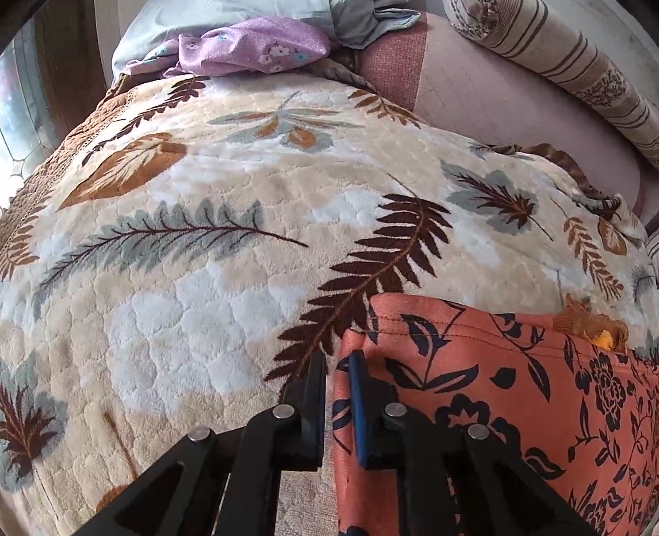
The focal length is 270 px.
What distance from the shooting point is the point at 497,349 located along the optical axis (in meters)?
0.123

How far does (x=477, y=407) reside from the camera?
105 mm

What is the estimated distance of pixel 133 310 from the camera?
14.2 cm

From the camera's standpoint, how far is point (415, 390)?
0.111 meters

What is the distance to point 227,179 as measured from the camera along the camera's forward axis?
0.214 metres

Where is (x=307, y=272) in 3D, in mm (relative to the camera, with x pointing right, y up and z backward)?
(-14, -3, -175)

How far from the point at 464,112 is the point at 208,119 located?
1.260 feet

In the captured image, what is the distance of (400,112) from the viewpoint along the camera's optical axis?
0.354 m

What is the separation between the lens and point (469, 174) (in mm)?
283

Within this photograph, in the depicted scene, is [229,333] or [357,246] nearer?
[229,333]

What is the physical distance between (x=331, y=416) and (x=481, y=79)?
49.7 centimetres

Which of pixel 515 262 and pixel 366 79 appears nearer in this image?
pixel 515 262

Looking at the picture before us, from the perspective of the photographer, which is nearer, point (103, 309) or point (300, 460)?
point (300, 460)

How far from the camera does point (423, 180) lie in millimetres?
255

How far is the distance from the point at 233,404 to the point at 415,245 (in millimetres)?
165

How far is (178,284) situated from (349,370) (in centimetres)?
12.4

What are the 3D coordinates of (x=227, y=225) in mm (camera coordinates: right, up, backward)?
(-75, 32, -189)
